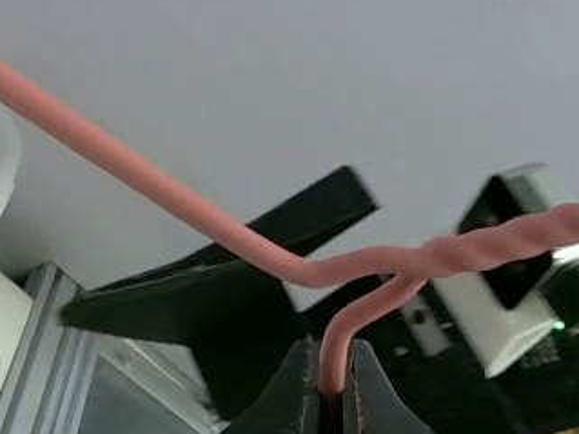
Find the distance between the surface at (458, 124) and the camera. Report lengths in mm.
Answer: 615 mm
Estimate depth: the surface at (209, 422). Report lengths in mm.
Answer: 867 mm
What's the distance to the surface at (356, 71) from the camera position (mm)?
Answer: 583 mm
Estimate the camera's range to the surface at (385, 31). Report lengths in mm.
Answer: 559 mm
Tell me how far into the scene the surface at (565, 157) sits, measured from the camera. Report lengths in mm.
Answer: 639 mm
